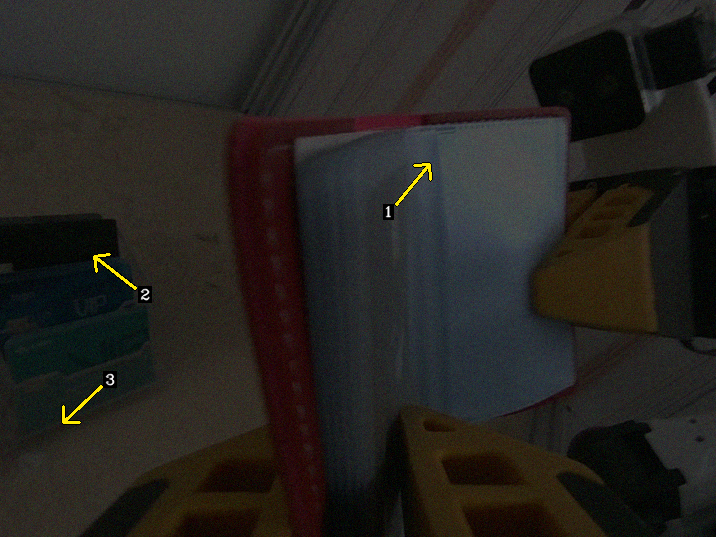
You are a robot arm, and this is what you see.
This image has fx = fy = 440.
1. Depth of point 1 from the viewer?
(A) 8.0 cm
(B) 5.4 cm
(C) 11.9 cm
C
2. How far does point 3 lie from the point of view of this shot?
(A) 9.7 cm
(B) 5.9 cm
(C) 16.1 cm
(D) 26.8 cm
D
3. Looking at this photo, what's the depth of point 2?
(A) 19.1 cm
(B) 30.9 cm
B
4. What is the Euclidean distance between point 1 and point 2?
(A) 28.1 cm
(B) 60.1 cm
A
